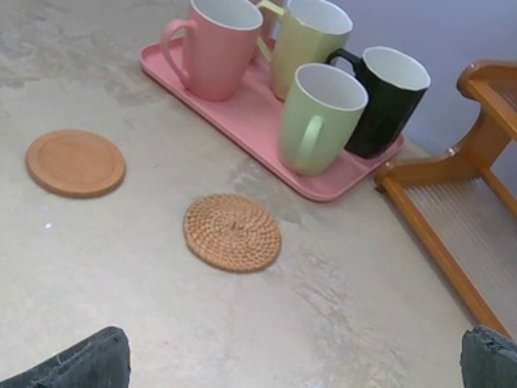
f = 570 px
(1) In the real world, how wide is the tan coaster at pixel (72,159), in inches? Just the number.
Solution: 3.5
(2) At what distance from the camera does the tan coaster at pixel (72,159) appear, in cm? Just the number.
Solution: 54.8
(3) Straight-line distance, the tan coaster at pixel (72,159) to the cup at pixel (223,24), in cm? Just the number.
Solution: 21.3
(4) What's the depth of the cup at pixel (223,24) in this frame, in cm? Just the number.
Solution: 59.8
